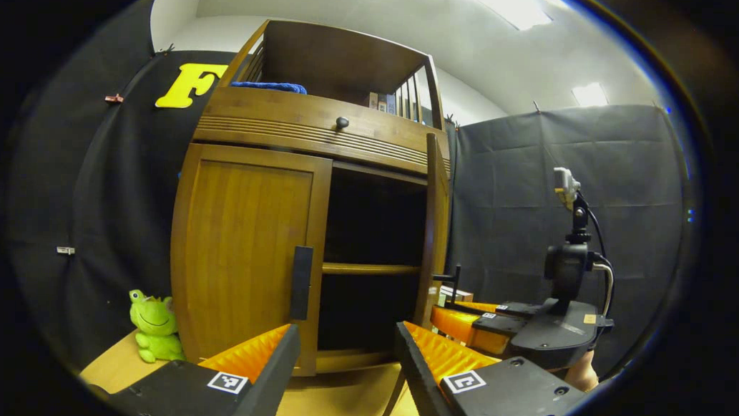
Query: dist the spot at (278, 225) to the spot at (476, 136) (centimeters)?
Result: It comes to 139.8 centimeters.
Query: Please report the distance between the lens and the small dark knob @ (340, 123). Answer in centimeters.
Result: It's roughly 41.7 centimeters from the lens.
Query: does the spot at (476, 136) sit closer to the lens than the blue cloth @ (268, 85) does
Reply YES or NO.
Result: NO
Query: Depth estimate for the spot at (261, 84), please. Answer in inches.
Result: The camera is 16.5 inches from the spot at (261, 84).
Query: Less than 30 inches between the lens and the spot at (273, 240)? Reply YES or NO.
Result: YES
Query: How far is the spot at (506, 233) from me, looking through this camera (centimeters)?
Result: Depth: 108.1 centimeters.
